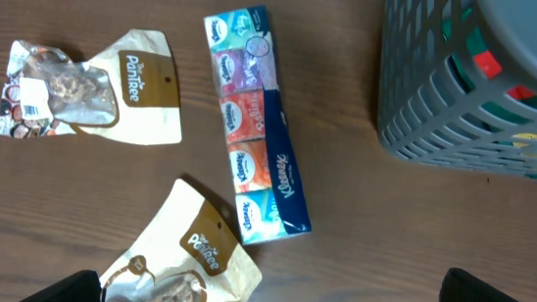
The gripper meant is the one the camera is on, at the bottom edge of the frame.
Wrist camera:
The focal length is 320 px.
Question: teleop check: sideways distance from claw to the long Kleenex tissue pack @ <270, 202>, in centimeters? Return JSON. Use signs: + is left.
Answer: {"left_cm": -1.9}

Question: what's the side-to-side gap from the fingers to the beige snack pouch @ <107, 96>
Give it in centimeters. Return JSON. Positive means left.
Answer: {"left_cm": 17.3}

Question: distance from camera to the beige snack pouch @ <107, 96>, in centimeters? Return JSON.
Answer: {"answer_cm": 37.9}

